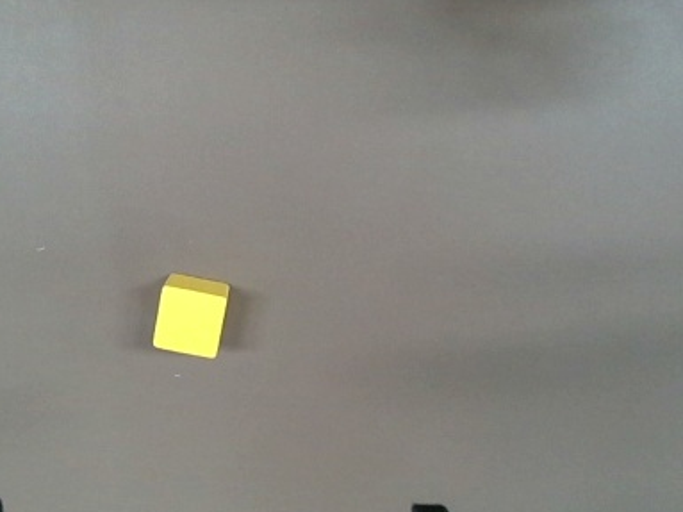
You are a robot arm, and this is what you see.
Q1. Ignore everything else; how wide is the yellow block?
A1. 4.7 cm or so.

